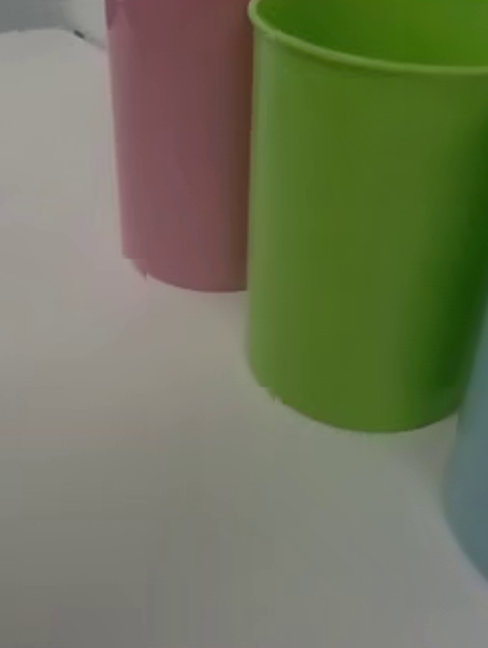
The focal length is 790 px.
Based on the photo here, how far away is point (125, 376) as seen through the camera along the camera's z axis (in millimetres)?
493

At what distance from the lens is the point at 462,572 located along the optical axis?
39.2cm

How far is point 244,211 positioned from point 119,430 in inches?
6.66

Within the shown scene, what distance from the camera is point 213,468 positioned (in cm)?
43.8

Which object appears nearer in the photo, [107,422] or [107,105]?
[107,422]

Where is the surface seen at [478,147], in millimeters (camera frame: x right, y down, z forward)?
(107, -81, 355)

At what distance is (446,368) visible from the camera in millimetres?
449

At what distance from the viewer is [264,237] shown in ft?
1.421

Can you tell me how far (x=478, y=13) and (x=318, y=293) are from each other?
0.189 m

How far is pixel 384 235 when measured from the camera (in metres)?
0.383

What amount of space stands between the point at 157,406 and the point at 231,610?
139 mm

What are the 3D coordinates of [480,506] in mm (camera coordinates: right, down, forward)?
(111, 85, 378)

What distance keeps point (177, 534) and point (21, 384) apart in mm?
146

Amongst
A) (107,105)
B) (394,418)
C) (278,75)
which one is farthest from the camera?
(107,105)

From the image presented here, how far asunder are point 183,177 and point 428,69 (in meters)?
0.219

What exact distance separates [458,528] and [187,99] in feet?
0.948

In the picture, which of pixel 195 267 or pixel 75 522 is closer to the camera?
pixel 75 522

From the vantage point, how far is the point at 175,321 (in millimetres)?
537

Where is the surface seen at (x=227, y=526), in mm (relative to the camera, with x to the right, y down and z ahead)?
(-8, 102, 408)

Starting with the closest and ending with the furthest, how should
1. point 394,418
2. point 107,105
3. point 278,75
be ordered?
point 278,75
point 394,418
point 107,105

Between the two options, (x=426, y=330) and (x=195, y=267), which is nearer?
(x=426, y=330)

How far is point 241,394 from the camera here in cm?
48.4

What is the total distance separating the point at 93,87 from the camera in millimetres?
861
